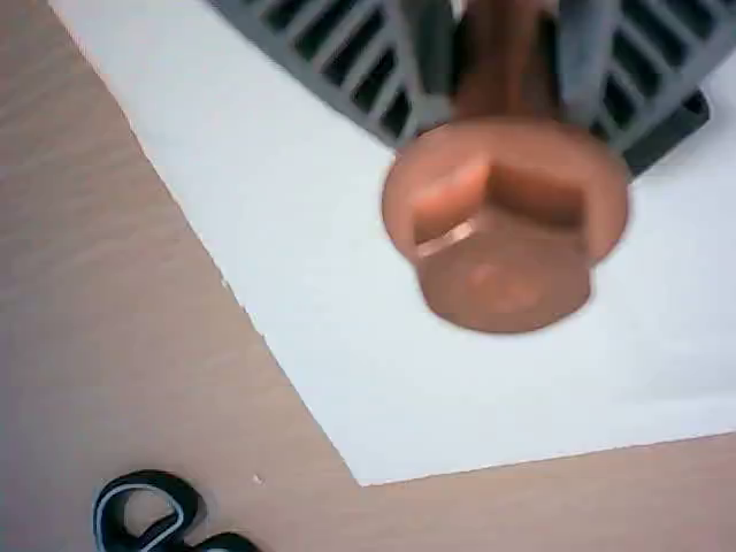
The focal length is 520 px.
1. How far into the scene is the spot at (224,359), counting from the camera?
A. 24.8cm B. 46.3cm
A
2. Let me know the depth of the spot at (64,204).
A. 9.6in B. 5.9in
A
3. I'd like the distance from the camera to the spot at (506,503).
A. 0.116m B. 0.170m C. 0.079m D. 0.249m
D
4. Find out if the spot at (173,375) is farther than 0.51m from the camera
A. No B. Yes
A
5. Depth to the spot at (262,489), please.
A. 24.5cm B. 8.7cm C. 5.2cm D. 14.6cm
A
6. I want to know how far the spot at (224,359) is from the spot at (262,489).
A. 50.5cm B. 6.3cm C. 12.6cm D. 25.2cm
B
